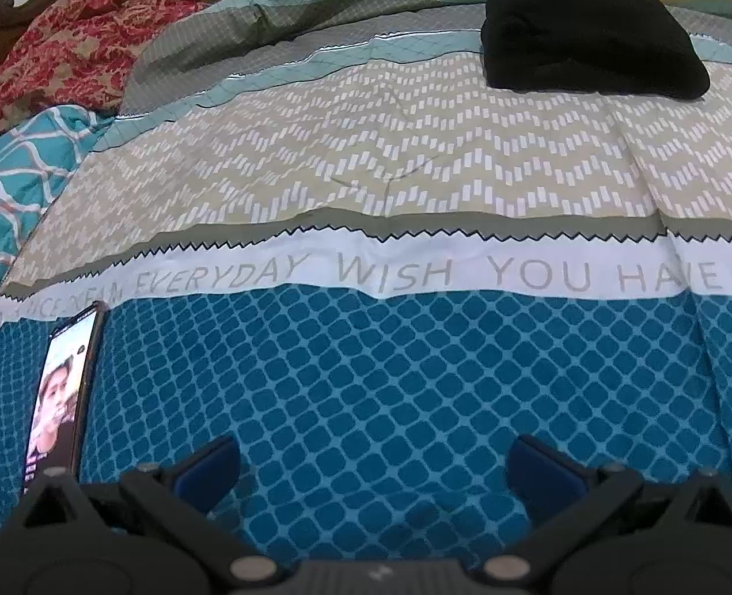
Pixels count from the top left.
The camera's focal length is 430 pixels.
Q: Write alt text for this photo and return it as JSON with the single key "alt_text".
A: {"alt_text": "A robot gripper's view of a patterned bed cover with a printed band of words, a phone with its screen lit on the left and a folded dark cloth at the top right."}
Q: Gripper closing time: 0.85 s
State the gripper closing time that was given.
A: The gripper closing time is 0.85 s.
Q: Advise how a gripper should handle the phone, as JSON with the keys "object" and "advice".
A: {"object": "phone", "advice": "Grip it gently by its long side edges, avoid pressing on the screen, and keep it steady while lifting."}
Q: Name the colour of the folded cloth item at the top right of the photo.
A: The folded cloth item is black.
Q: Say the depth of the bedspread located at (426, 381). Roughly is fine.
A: 18 centimeters
